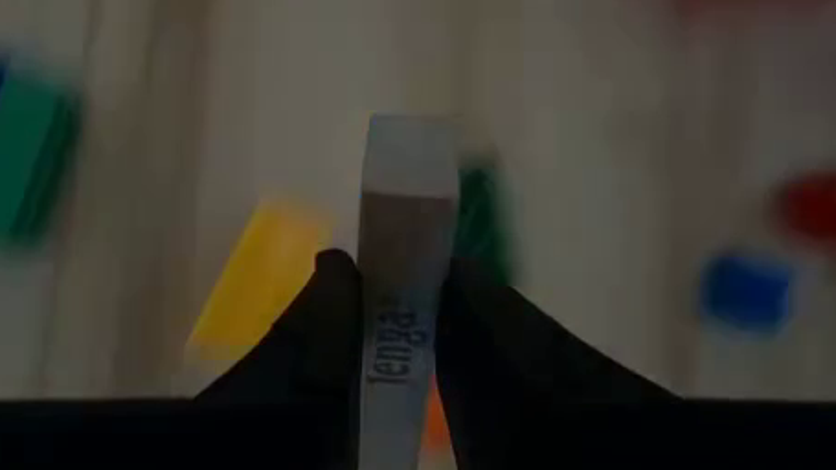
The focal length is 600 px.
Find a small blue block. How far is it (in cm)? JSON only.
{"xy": [748, 279], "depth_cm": 29.4}
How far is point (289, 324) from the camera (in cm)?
7.6
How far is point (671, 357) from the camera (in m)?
0.299
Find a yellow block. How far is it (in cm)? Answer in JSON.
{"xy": [267, 274], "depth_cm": 23.2}
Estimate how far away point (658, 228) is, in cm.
30.9
